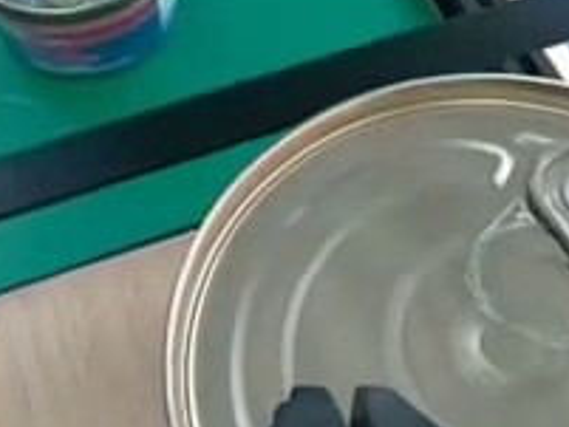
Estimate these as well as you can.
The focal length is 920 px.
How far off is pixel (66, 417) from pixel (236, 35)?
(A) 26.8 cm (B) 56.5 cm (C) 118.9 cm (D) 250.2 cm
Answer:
A
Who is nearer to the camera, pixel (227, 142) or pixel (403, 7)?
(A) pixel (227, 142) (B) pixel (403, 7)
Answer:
A
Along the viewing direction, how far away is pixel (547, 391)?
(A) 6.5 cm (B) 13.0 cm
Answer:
B
